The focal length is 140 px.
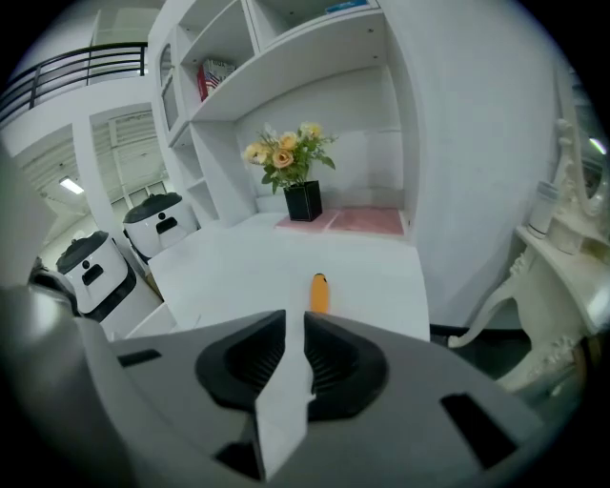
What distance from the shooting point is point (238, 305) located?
0.24m

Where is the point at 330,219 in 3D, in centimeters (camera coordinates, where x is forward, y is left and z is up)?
(46.1, -10.5, 7.7)

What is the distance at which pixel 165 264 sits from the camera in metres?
0.46

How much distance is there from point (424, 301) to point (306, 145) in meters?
0.36

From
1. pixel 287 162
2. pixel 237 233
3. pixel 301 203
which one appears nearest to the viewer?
pixel 287 162

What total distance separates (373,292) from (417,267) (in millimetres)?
114

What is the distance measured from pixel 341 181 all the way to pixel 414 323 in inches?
19.81

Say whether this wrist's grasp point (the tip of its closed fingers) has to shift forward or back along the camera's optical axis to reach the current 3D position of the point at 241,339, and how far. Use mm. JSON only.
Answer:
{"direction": "back", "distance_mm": 44}

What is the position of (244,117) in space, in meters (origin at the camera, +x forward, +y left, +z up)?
(0.537, 0.258, 0.603)

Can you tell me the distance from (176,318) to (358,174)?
2.207 feet

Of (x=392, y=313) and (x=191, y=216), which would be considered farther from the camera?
(x=191, y=216)

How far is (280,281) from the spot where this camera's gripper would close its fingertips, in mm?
178

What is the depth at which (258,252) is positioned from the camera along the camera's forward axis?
0.40 m

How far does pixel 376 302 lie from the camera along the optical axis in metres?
0.20

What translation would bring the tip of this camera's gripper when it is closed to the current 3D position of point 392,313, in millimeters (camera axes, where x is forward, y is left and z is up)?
(67, -142, -48)

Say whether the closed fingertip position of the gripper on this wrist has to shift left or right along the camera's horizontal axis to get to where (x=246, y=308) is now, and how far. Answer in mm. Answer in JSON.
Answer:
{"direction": "left", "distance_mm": 86}

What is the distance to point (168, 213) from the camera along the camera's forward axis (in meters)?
0.86

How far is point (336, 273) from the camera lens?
0.27m

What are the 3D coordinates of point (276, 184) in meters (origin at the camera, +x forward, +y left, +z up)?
(0.382, 0.059, 0.164)

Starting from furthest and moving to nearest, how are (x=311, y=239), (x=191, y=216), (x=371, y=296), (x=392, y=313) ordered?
(x=191, y=216) > (x=311, y=239) > (x=371, y=296) > (x=392, y=313)

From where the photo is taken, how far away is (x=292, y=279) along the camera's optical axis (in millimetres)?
280

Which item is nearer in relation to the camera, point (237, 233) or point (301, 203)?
point (301, 203)

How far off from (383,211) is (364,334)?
1.553ft

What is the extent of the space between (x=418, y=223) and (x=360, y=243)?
13.9 centimetres

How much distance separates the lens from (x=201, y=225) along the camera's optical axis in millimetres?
791

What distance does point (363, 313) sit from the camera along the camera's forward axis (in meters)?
0.19

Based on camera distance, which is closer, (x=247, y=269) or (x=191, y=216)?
(x=247, y=269)
